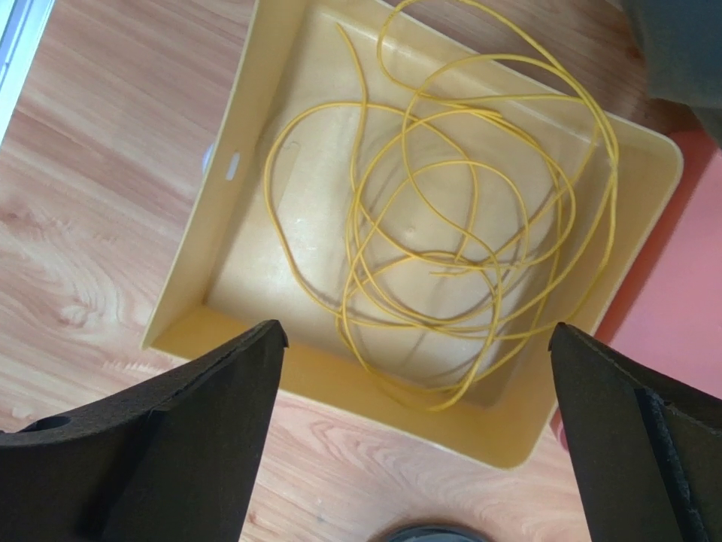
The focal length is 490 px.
**How far does the yellow tray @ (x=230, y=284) lie from the point of view of this shot? Tell me briefly.**
0.28 metres or so.

**For the yellow tray, what's the left/right correction for the gripper? Tell me briefly.**
For the yellow tray: 0.11 metres left.

